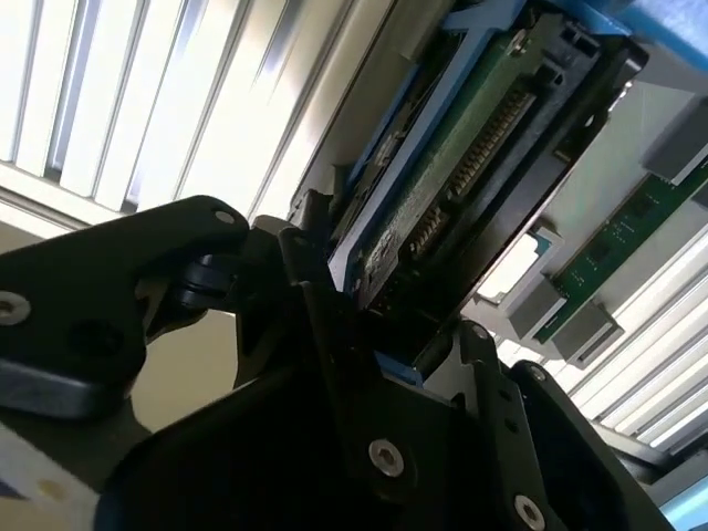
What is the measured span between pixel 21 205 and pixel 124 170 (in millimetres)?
72

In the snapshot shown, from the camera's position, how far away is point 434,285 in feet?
0.304

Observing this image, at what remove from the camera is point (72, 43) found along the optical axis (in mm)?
208

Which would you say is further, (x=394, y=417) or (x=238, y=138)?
(x=238, y=138)

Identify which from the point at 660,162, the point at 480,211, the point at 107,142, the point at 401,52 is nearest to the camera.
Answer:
the point at 480,211

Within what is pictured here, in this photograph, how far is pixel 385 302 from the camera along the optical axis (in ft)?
0.317

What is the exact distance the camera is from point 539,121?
0.247 ft

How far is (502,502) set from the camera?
0.220 ft

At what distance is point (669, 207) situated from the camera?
0.681 feet

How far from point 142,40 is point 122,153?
0.060 m

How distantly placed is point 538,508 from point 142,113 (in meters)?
0.238

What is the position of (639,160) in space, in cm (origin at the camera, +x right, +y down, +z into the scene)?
(14.6, -5.2, 21.9)

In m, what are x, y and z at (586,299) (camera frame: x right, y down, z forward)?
(0.126, 0.019, 0.233)

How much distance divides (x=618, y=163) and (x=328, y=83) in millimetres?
152

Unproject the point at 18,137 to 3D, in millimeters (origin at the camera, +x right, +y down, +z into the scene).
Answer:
(-179, -68, 233)

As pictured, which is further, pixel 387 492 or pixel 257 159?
pixel 257 159

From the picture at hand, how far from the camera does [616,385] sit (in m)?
0.316

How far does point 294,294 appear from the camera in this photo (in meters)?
0.097

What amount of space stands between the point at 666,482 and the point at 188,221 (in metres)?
0.415

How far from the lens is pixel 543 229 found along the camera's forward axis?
0.235m

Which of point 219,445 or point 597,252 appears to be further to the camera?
point 597,252

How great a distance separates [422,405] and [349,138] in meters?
0.163

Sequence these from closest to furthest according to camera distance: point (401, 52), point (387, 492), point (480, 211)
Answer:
point (387, 492) → point (480, 211) → point (401, 52)
